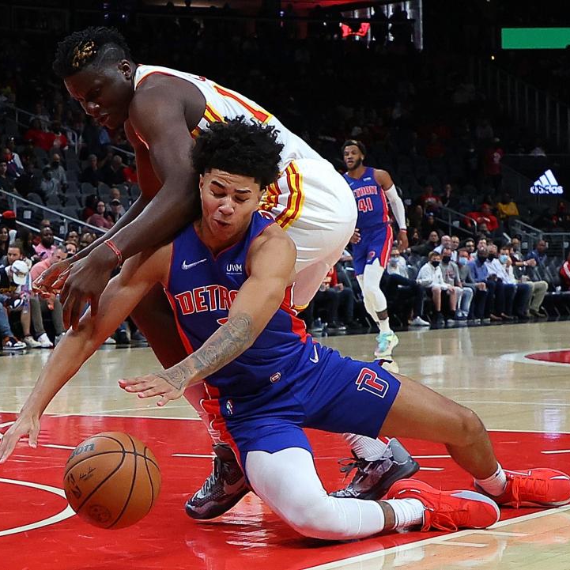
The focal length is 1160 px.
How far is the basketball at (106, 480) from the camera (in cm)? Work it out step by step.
Edge pixels: (63, 480), (161, 480)
True size ~ 28.6 cm
Size in the image = 161 - 63 = 98 px
Depth = focal length * true size / size in the image = 1160 * 28.6 / 98 = 338.5 cm
